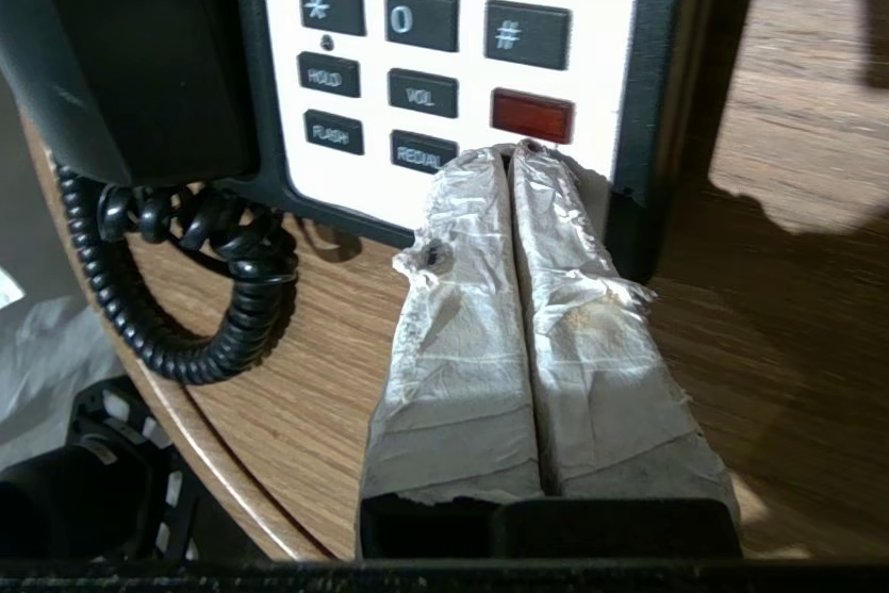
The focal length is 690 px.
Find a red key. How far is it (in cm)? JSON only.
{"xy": [531, 114], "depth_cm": 11.9}
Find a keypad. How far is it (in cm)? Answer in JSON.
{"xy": [431, 6], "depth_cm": 11.9}
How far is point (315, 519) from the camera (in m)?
0.242
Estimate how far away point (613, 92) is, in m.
0.110
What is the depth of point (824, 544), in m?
0.152
